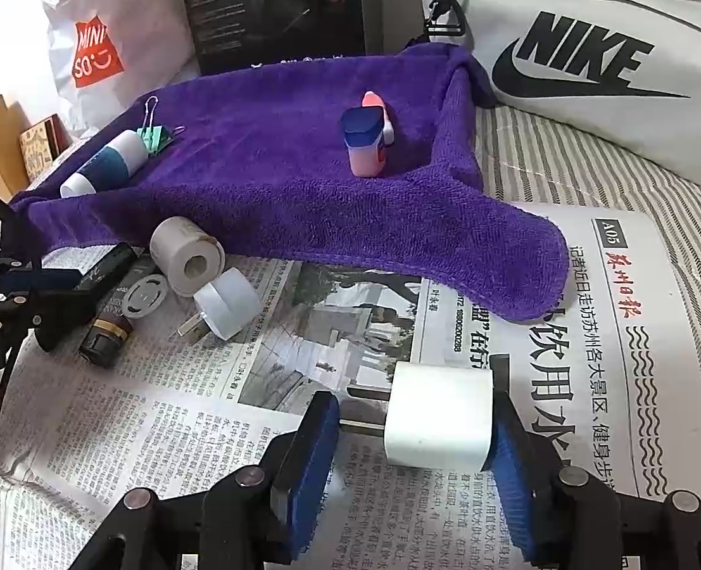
Input: Compute the depth of the point at (341, 84) in camera coordinates.
Output: Roughly 30.2 centimetres from the viewpoint.
Input: So how far away from us is the point at (253, 318) in this picture?
Output: Roughly 15.1 centimetres.
Input: what depth is the point at (421, 403) at
Output: I'd say 10.0 centimetres.
Input: Need to know if the point at (529, 127) is further from the camera than the point at (374, 377). Yes or no?
Output: yes
Input: depth from camera for the point at (171, 78)
Output: The point at (171, 78) sits about 40.2 centimetres away.
